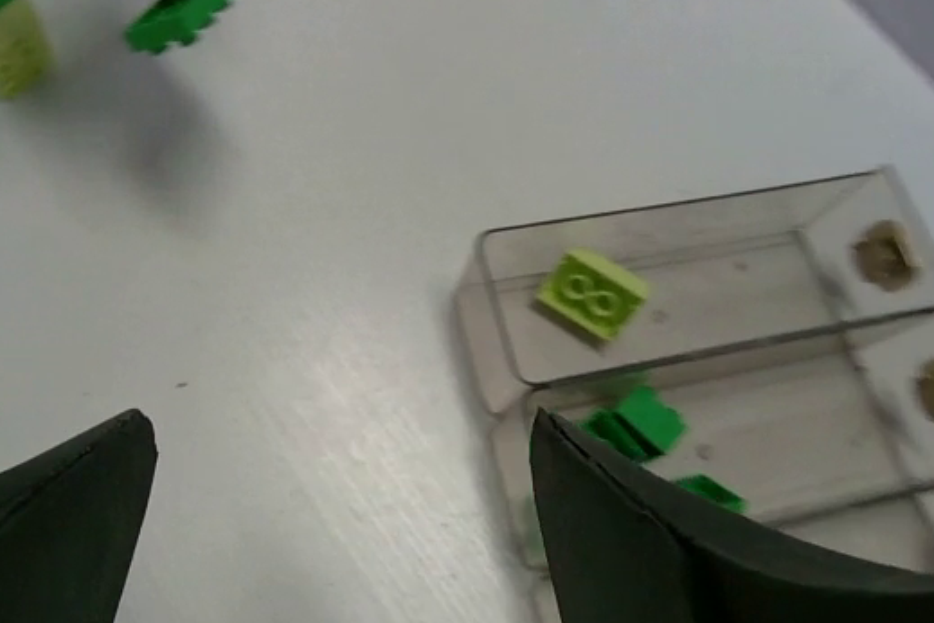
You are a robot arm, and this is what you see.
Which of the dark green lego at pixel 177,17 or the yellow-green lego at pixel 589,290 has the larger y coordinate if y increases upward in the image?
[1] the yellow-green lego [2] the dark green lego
[2]
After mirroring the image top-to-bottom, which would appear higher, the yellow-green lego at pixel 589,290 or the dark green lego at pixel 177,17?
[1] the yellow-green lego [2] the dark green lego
[1]
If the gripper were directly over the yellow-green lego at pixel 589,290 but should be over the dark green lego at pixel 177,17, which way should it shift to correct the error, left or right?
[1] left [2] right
[1]
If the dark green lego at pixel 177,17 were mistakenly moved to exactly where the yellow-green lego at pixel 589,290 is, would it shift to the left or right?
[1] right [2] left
[1]
